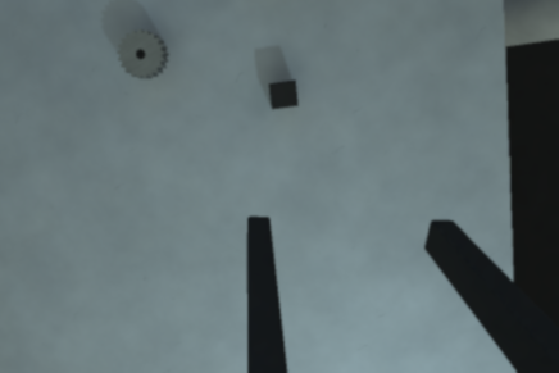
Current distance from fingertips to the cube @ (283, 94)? 19.7 cm
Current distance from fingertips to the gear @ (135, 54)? 23.9 cm
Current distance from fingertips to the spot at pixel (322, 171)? 22.1 cm
